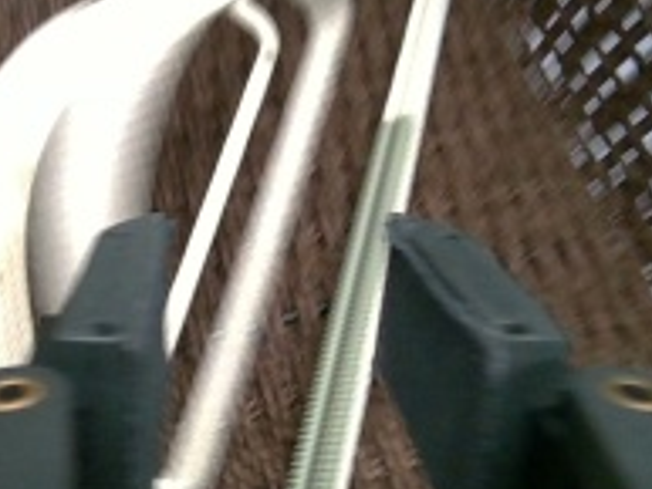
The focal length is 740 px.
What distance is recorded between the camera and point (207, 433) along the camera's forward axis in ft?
0.719

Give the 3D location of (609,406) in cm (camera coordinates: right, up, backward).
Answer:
(2.6, -1.5, -7.3)

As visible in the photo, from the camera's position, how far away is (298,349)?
0.236 meters

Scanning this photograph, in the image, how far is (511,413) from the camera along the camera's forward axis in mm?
78

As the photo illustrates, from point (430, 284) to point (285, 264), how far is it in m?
0.162

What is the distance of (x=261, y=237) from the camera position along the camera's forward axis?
0.252 m

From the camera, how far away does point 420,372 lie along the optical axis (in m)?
0.091

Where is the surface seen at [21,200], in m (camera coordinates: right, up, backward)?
(-0.073, 0.011, -0.166)

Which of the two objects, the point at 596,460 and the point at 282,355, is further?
the point at 282,355

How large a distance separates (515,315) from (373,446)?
0.153 metres

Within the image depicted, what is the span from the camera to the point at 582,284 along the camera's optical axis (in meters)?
0.261

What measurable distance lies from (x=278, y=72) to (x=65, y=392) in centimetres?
23.0

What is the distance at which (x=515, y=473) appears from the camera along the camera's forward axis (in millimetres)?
80

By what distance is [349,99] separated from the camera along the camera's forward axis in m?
0.282

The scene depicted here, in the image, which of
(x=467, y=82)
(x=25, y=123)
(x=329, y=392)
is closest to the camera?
(x=25, y=123)

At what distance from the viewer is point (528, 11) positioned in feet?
0.987

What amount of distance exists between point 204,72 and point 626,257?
163 millimetres

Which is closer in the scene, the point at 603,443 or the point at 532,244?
the point at 603,443

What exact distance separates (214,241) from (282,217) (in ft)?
0.083

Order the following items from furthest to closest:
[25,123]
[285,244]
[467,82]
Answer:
[467,82] → [285,244] → [25,123]

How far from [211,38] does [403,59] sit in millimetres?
75

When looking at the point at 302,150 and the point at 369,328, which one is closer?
the point at 369,328

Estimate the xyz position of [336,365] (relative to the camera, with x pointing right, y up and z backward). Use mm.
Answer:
(2, -38, -235)
